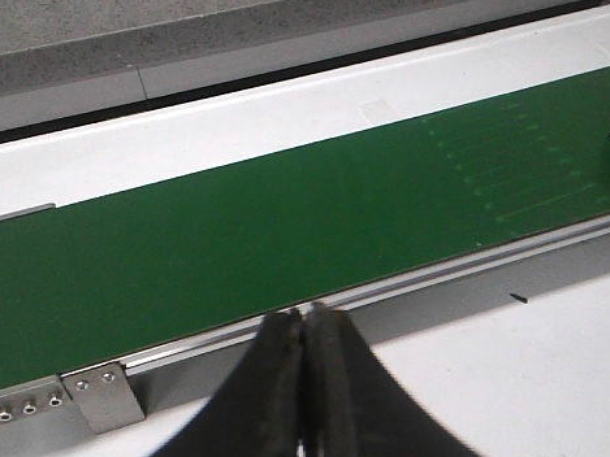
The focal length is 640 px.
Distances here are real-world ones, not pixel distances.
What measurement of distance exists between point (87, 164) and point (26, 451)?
291 mm

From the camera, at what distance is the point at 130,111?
682 millimetres

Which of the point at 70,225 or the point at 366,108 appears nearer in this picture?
the point at 70,225

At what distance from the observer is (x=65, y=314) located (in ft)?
1.343

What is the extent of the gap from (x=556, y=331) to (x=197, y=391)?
253mm

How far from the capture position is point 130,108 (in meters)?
0.679

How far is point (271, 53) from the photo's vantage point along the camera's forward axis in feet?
2.213

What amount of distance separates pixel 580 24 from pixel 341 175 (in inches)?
16.79

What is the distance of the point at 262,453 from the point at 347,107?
60.6 centimetres

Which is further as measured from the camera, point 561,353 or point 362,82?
point 362,82

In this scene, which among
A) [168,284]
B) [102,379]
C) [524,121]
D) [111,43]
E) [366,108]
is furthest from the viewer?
[366,108]

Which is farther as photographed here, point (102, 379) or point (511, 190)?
point (511, 190)

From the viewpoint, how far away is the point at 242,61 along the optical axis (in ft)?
2.204

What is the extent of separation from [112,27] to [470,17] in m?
0.388

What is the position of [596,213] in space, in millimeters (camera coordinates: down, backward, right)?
(-10, -430, 195)

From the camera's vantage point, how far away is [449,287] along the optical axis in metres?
0.485

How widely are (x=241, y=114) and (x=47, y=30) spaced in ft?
0.662

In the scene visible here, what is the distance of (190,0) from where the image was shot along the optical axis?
0.633 metres

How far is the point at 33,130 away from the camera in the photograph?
665 millimetres

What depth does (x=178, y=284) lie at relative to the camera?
1.373ft

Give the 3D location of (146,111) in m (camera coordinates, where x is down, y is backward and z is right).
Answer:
(-0.128, -0.687, -0.172)

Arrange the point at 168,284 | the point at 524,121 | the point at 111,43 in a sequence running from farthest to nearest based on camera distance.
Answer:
the point at 111,43 → the point at 524,121 → the point at 168,284

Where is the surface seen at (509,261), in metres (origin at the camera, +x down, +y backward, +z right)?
(0.022, -0.431, 0.137)
